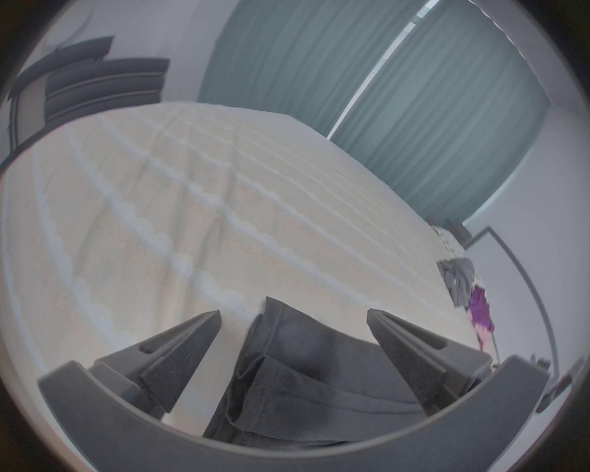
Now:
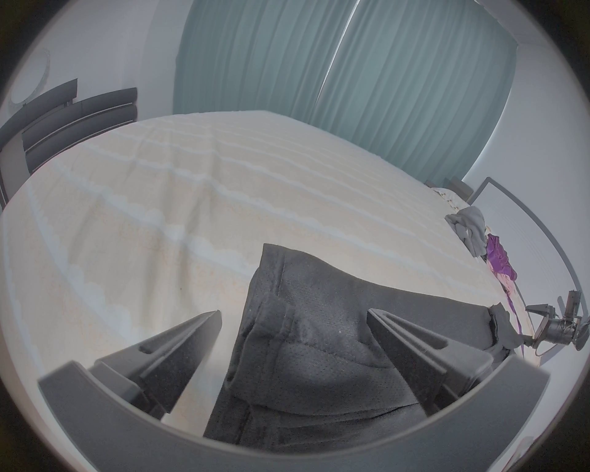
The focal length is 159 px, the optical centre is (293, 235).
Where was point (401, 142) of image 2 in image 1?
[413, 176]
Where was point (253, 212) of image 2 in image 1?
[259, 250]
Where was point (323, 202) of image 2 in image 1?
[325, 243]
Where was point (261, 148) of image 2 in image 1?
[277, 168]
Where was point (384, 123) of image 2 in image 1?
[401, 153]
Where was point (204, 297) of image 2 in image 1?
hidden
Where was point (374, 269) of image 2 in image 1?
[356, 321]
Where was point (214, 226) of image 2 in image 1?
[221, 263]
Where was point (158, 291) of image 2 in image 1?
[165, 324]
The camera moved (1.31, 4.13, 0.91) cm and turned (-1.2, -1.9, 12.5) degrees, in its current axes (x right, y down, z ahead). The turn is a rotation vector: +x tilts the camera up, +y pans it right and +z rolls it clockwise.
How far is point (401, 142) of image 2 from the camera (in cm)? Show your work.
In image 1: (413, 176)
Lens distortion: too large to triangulate
Depth ≈ 112.6 cm
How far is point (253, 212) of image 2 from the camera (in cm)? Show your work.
In image 1: (259, 250)
Lens distortion: small
With the camera's turn undone = (259, 250) rotated by (1.2, 1.9, -12.5) degrees = (268, 253)
Shift in y = 253 - 212 = 41 px
Pixels from centre = 253 - 235 = 18 px
Depth = (focal length * move down - pixels from centre * move ahead) / shift = (159 * 4.13 - 18 * 0.91) / 41 = (656.67 - 16.38) / 41 = 640.29 / 41 = 15.6 cm
